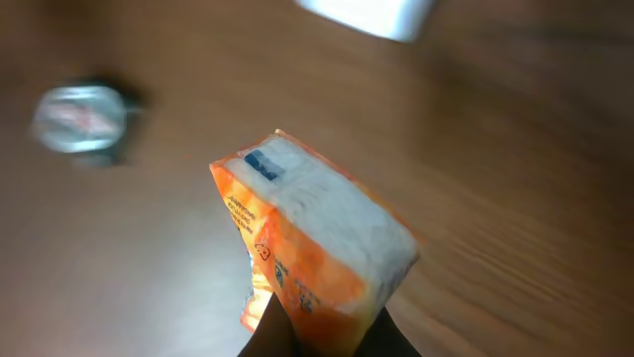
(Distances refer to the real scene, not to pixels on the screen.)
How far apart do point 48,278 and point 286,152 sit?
1.193 feet

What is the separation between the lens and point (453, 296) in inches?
10.22

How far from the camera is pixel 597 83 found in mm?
244

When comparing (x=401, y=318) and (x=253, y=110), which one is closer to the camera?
(x=401, y=318)

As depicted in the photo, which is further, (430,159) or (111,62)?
(111,62)

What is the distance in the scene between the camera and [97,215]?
31.4 cm

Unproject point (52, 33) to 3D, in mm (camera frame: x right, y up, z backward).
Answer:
(-267, 147, -325)

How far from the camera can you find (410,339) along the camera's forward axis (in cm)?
26.5

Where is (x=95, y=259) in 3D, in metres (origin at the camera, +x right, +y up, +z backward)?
(-0.215, -0.081, -0.314)

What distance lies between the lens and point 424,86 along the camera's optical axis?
0.265 meters

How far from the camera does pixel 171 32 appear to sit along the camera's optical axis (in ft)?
0.996

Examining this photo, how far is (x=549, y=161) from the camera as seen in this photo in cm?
24.9

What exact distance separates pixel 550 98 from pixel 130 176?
372mm

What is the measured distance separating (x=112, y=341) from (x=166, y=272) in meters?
0.092

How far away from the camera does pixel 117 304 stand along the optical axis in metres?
0.309

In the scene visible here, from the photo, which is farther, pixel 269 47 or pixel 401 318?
pixel 269 47

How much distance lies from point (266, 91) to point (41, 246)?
11.04 inches
